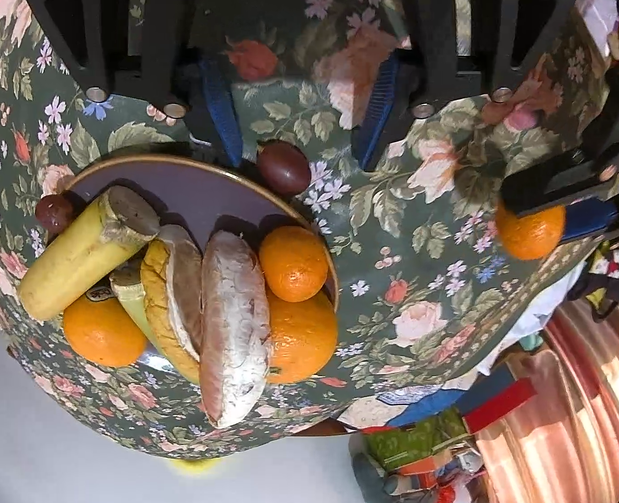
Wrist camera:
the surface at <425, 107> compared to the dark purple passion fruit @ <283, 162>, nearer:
surface at <425, 107>
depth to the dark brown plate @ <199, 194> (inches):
4.8
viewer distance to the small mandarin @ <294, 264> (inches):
4.4
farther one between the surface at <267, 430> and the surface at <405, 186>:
surface at <267, 430>
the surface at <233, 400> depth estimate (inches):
4.1
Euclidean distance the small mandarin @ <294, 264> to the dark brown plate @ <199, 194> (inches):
2.2
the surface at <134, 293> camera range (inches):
4.6
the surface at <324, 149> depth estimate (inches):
4.8
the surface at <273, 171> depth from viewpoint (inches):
4.5
